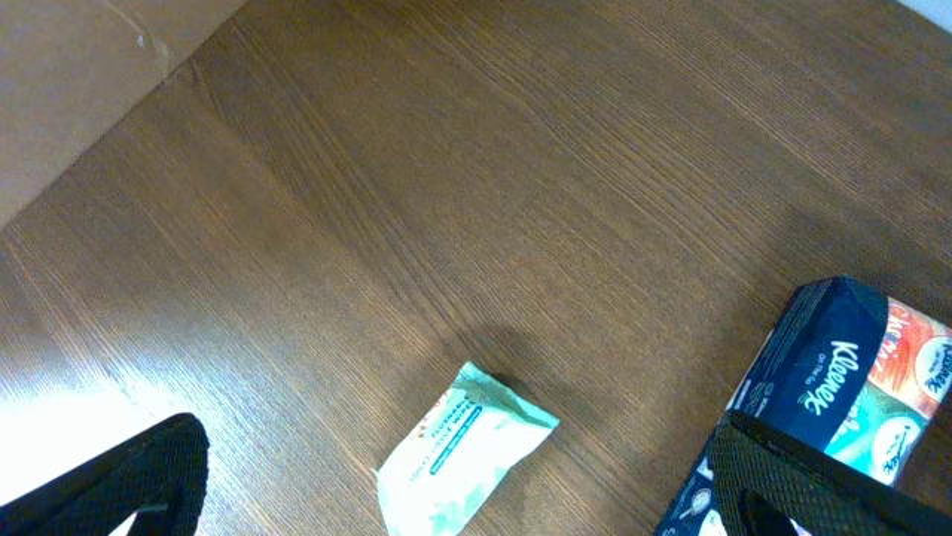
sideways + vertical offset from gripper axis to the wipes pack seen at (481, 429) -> 0.1 in right and 5.5 in down.
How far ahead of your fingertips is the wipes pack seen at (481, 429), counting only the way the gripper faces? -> 5.7 in.
